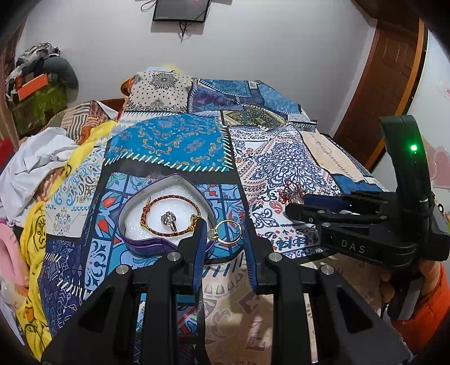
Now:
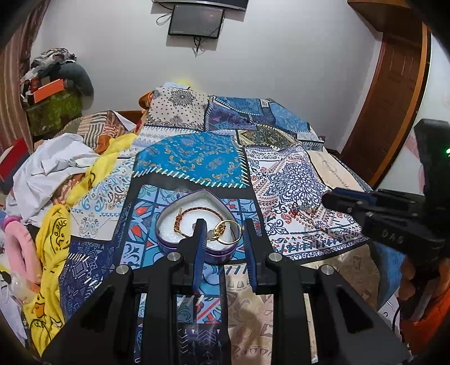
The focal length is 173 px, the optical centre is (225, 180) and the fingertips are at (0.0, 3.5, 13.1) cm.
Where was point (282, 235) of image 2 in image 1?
[271, 228]
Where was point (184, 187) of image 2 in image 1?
[157, 173]
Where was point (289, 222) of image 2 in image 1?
[280, 212]
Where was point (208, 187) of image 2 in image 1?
[185, 172]
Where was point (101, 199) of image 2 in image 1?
[72, 192]
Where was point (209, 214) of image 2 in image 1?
[182, 204]
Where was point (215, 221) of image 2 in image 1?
[190, 211]
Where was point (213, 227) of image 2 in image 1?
[186, 218]
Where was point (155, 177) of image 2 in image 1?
[125, 163]
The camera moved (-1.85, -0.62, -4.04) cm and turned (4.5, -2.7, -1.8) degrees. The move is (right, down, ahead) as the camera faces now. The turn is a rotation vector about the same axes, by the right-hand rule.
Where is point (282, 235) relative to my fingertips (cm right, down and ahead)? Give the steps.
Match in image 1: (271, 228)
Lens distortion: too large to triangulate
Estimated depth ≈ 20.0 cm
Right of the camera ≈ 7.1 cm
Down from the camera ≈ 6.8 cm
From the fingertips = (right, down, depth) − fingertips = (7.1, 6.8, 20.0) − (0.0, 3.5, 13.1) = (7.1, 3.3, 6.9) cm
Between the fingers? no
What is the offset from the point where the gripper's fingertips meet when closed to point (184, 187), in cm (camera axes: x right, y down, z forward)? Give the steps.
Match in image 1: (157, 173)
Lens distortion: too large to triangulate
Estimated depth ≈ 28.2 cm
Right of the camera = (x − centre x) × depth ÷ focal length = (184 − 225) × 28.2 ÷ 173 = -6.7 cm
Down from the camera = (y − centre y) × depth ÷ focal length = (187 − 180) × 28.2 ÷ 173 = 1.1 cm
From the fingertips = (right, down, depth) − fingertips = (-6.7, 1.1, 28.2) − (0.0, 3.5, 13.1) = (-6.7, -2.4, 15.1) cm
Between the fingers? no
